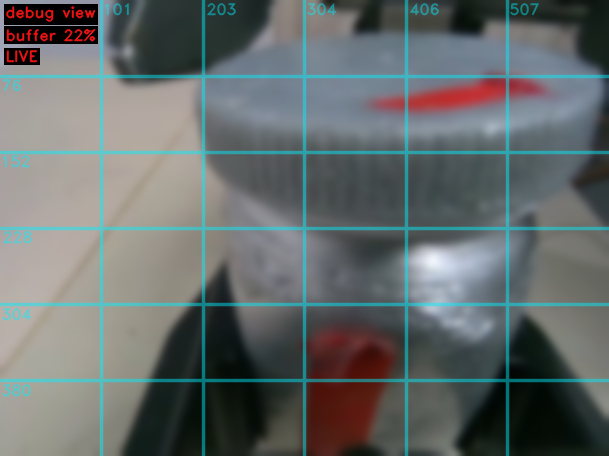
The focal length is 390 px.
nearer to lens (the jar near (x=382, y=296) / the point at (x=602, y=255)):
The jar near (x=382, y=296).
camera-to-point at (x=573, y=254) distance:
0.270 meters.
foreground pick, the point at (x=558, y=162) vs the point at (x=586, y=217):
The point at (x=558, y=162).
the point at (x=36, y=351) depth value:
0.223 meters.
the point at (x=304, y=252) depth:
0.053 meters.
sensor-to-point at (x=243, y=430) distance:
0.065 meters.
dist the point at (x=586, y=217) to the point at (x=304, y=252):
0.332 meters.
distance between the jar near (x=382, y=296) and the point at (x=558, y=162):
0.028 meters.
